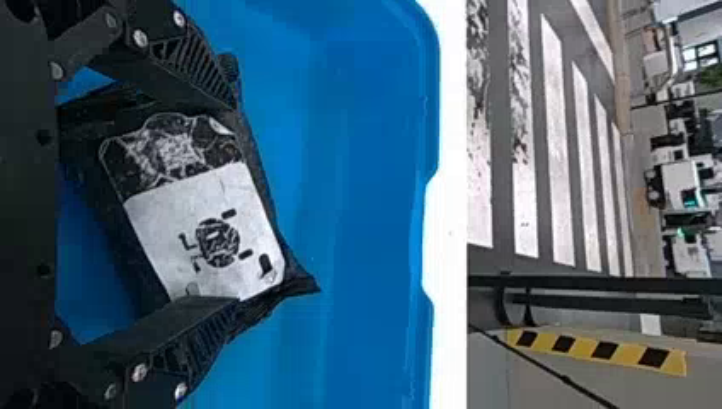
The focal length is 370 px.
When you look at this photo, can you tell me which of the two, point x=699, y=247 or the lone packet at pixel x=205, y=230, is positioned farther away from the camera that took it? Point x=699, y=247
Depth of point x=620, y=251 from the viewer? 4.73 metres
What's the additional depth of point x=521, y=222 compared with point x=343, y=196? 2.24 metres
